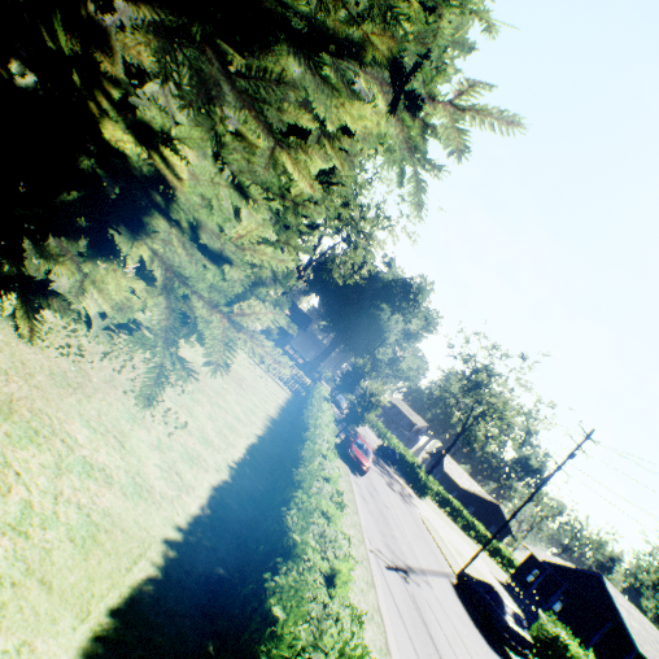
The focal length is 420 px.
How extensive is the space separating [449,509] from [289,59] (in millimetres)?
61995

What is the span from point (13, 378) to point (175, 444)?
135 inches

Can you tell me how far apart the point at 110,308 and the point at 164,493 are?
4565 mm

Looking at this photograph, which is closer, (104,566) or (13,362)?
(104,566)

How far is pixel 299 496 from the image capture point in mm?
7400

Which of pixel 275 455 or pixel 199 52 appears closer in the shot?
pixel 199 52

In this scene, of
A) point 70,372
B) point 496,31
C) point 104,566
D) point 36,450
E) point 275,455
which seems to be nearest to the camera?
point 496,31

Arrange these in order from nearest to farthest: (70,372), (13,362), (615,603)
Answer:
(13,362) → (70,372) → (615,603)

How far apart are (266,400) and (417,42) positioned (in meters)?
19.6

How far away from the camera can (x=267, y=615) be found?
4.05 m

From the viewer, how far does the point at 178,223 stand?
410 cm

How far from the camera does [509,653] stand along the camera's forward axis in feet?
55.4

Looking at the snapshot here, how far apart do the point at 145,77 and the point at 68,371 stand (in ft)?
18.7

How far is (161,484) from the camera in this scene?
754 cm

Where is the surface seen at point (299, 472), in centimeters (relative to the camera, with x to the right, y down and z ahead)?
(-64, 308, 870)

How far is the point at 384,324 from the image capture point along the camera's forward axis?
68878 millimetres

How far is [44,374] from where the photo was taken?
25.3 feet

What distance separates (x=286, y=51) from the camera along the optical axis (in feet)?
14.2

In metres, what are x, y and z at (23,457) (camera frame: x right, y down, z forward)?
(-4.01, 1.71, 5.62)

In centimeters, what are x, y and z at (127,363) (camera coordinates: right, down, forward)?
(-524, 95, 1117)

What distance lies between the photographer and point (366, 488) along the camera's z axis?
77.3 feet

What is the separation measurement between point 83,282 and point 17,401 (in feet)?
11.9

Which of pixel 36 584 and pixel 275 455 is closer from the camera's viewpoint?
pixel 36 584
